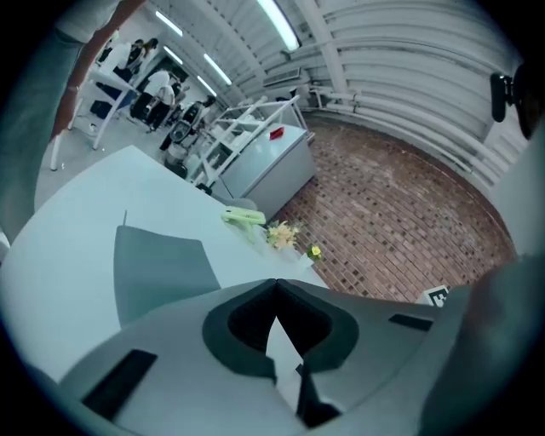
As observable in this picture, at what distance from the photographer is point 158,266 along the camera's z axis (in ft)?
0.456

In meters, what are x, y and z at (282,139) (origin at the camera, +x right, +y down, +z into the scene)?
(0.072, -0.686, 1.057)

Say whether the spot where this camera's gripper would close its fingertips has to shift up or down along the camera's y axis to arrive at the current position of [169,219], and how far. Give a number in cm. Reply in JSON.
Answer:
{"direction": "up", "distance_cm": 4.5}

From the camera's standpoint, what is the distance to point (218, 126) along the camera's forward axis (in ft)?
7.669

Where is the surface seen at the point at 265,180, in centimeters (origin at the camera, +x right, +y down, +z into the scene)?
(-7.8, -30.5, 108.6)

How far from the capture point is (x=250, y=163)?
1.139 meters

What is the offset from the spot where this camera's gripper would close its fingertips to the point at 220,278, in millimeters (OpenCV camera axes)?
(-115, 73, 119)

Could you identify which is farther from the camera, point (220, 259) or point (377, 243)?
point (377, 243)

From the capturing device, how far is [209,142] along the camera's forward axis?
2055 mm

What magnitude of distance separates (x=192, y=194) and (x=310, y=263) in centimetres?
77.2

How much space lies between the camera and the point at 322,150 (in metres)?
1.575

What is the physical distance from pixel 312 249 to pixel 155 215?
0.795 m

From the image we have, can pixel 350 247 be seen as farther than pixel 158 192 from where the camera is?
Yes

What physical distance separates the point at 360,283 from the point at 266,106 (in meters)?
2.453

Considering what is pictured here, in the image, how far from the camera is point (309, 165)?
1.262 metres

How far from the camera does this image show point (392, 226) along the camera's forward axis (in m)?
0.899

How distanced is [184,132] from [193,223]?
2.934 meters

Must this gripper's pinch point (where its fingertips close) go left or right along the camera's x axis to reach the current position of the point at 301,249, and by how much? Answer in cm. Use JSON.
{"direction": "right", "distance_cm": 25.7}

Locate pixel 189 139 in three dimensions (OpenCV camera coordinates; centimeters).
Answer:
(-225.3, -202.6, 276.0)

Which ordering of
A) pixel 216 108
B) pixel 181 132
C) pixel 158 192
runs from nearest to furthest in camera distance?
pixel 158 192, pixel 181 132, pixel 216 108

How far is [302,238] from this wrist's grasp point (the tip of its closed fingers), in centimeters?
120.7

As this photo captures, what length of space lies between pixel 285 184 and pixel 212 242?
1.055m

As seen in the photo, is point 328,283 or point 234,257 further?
point 328,283

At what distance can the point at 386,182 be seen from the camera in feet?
3.407

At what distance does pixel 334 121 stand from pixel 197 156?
8.083ft

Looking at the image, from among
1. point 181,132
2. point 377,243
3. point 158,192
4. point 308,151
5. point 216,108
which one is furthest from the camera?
point 216,108

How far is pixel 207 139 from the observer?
216.9cm
